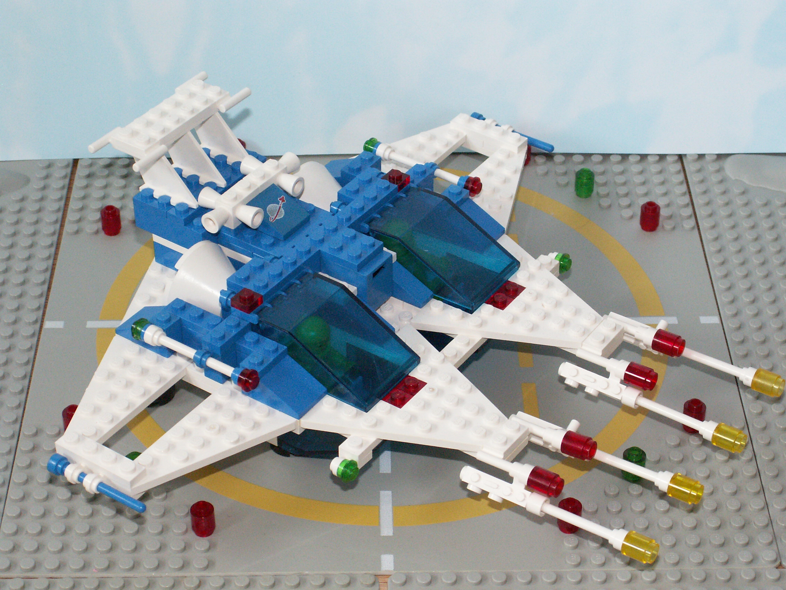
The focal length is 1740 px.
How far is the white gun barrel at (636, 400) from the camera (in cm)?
59.3
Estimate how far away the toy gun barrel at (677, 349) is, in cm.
61.3
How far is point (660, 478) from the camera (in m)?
0.558
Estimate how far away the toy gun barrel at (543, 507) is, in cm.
55.2
